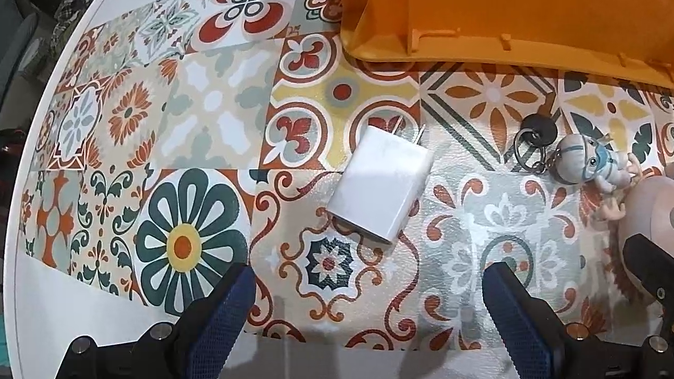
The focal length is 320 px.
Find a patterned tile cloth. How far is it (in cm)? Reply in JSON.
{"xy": [203, 123], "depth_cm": 19.4}
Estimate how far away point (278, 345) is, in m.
0.15
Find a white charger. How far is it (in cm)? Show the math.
Position in the image: (388, 167)
Endpoints: (358, 229), (404, 138)
Span in pixels = √((404 − 358)² + (229 − 138)²) = 102 px
True span ≈ 4.7 cm
Distance from the camera = focal length × true span ÷ span in pixels = 320 × 4.7 ÷ 102 = 14.7 cm
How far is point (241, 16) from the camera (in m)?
0.22
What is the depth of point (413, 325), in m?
0.15
